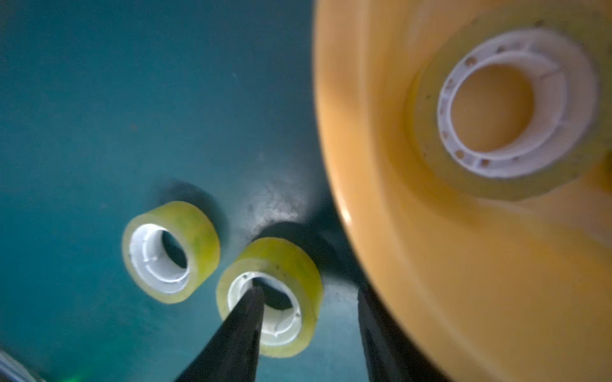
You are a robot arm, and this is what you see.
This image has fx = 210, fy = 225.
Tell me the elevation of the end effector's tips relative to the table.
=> 0.6 inches
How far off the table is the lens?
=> 3.8 inches
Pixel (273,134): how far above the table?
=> 0.0 inches
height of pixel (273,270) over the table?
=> 0.7 inches
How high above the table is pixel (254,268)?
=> 0.7 inches
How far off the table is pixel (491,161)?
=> 0.6 inches
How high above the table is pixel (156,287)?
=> 0.7 inches
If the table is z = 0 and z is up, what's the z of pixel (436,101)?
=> 0.6 inches
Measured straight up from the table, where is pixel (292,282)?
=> 0.7 inches
